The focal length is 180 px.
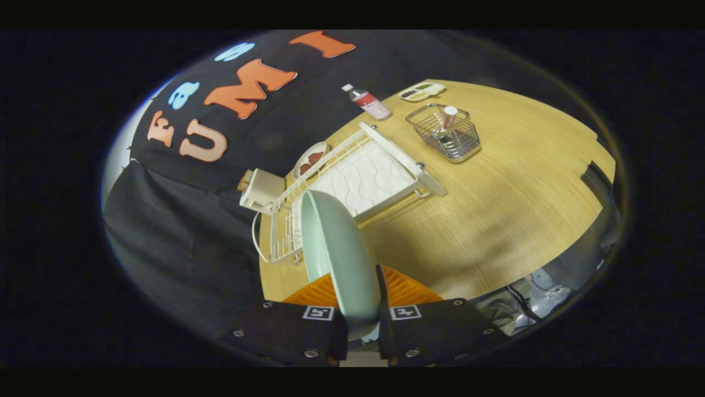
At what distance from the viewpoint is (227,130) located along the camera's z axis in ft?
2.004

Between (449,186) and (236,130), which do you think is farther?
(236,130)

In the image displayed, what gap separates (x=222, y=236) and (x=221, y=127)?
0.732 meters

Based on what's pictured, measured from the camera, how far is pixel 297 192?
0.598m

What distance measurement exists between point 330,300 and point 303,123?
805 mm

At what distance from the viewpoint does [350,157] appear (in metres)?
0.453

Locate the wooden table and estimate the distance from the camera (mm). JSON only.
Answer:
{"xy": [495, 209], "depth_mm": 197}

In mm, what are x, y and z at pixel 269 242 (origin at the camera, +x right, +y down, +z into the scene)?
(-347, 167, 638)

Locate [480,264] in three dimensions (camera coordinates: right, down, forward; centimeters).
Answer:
(16.0, 8.8, 18.2)

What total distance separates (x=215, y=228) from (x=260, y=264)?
0.573 m

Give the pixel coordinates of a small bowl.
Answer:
(311, 160)

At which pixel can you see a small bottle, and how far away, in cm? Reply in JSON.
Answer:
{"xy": [368, 103], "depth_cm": 44.5}

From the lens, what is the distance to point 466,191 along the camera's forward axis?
0.778 feet

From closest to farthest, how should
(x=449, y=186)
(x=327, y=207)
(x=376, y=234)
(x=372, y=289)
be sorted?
(x=372, y=289), (x=327, y=207), (x=449, y=186), (x=376, y=234)

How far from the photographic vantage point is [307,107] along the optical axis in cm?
63.6

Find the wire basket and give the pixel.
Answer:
(446, 135)

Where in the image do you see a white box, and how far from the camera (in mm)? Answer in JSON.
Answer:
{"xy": [261, 188], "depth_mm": 618}

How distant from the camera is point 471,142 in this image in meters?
0.240

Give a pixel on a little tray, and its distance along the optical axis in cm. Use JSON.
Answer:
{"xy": [421, 91], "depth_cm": 42.3}

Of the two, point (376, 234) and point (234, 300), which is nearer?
point (376, 234)

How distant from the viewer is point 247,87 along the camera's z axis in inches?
18.59

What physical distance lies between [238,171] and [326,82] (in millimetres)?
689

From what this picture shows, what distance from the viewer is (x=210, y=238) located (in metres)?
0.804
